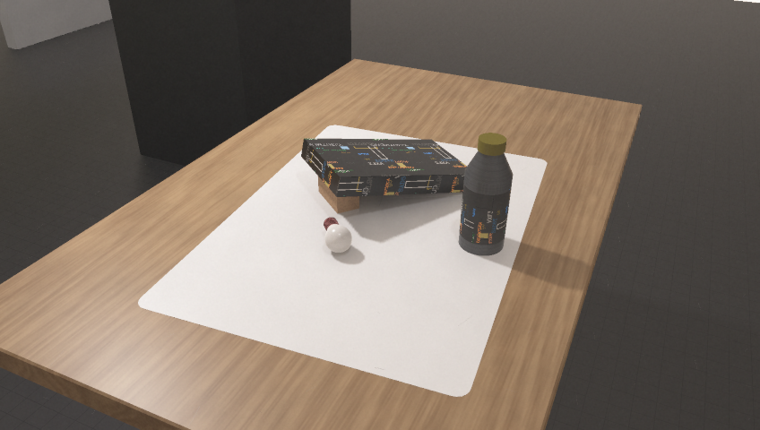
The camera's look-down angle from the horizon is 32 degrees.
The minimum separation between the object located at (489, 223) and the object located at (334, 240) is 125 mm.
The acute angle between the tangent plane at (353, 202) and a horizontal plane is 90 degrees.
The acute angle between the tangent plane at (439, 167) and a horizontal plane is 12 degrees.
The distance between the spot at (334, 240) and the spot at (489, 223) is 173 mm.
